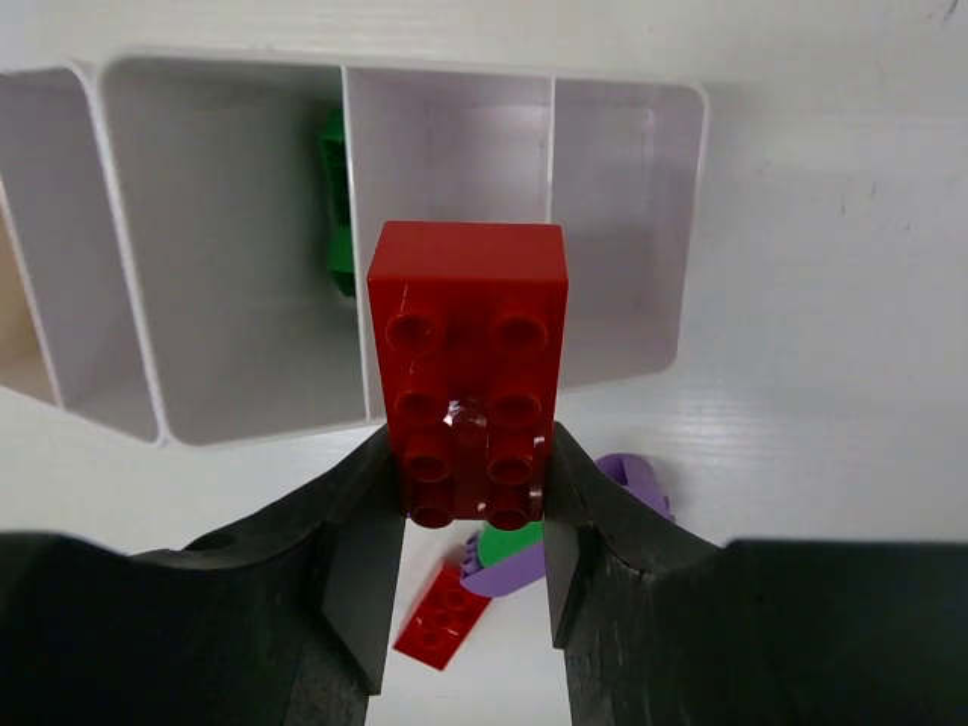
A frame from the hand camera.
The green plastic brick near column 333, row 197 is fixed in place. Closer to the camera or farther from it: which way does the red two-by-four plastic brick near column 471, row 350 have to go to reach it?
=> Farther.
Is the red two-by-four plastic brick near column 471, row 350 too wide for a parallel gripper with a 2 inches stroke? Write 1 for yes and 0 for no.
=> 0
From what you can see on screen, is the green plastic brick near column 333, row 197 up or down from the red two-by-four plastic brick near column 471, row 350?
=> Up.
